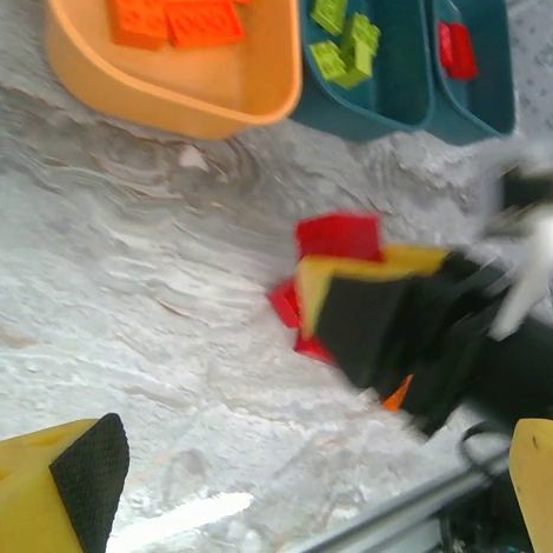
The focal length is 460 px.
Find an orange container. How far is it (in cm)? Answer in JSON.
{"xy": [180, 77], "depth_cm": 33.8}
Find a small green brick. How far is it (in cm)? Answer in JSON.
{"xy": [330, 8], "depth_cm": 44.1}
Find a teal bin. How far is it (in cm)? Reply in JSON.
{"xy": [392, 102], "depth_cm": 46.6}
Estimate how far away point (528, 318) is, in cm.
19.9
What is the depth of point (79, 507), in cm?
7.7
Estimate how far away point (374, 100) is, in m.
0.48
